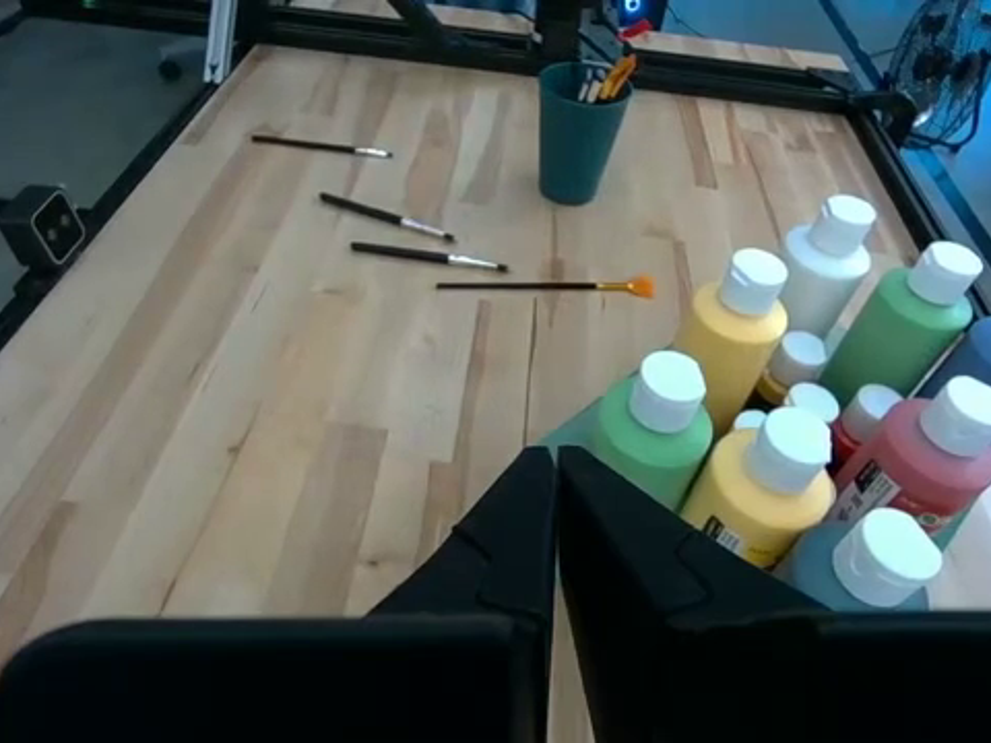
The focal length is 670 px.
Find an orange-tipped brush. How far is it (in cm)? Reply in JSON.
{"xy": [638, 285], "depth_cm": 55.7}
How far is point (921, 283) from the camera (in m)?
0.349
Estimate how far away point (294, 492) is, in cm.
40.1
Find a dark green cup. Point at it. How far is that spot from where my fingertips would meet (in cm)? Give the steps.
Where the fingertips would meet: at (570, 479), depth ≈ 10.9 cm
Dark green cup: at (579, 124), depth ≈ 56.4 cm
Ahead = object depth - fingertip depth = 56.4 - 10.9 = 45.5 cm
Right of the fingertips ≈ 5.1 cm
Down from the fingertips ≈ -22.1 cm
Total distance = √(ahead² + right² + down²) = √(45.5² + 5.1² + (-22.1)²) = 50.8 cm
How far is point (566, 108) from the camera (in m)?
0.556
